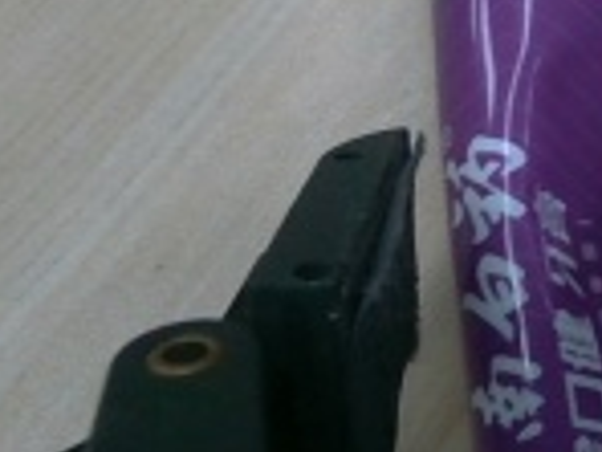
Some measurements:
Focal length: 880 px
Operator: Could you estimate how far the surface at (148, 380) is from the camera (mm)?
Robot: 70 mm.
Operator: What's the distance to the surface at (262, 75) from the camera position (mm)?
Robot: 141 mm.
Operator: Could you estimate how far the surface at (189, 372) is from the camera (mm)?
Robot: 71 mm.
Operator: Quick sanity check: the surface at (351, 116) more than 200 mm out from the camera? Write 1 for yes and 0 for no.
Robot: 0
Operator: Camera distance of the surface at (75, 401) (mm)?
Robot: 136 mm.
